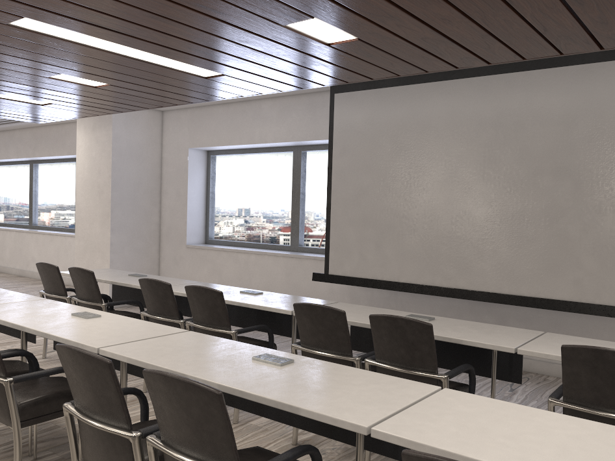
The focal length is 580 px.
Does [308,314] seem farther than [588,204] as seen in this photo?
No

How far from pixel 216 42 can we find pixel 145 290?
6.45ft

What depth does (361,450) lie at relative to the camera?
2.23 m

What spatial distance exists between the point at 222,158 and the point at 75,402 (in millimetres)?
6545

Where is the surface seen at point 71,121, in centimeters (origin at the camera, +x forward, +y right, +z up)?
(1018, -416, 193)

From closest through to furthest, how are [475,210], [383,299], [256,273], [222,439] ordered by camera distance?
[222,439] < [475,210] < [383,299] < [256,273]

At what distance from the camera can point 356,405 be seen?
207cm

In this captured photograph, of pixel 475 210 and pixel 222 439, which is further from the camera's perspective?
pixel 475 210

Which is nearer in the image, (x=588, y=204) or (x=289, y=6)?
(x=289, y=6)

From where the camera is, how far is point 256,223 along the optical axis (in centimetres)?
824

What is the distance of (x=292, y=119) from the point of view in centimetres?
727

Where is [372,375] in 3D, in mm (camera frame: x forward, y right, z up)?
(2457, 276, -620)

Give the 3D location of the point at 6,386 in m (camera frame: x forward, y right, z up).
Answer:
(2.69, -1.40, -0.73)

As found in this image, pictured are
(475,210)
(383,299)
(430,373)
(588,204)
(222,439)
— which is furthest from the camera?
(383,299)

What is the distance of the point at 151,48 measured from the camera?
11.9 feet

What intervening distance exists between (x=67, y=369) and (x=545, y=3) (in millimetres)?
2612

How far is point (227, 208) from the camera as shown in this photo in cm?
859

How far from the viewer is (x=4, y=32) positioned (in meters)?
3.37

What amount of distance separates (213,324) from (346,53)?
202 cm

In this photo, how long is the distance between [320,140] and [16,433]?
5029mm

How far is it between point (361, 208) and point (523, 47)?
2793 mm

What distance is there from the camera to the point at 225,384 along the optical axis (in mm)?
2277

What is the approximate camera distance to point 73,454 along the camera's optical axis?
2418 millimetres
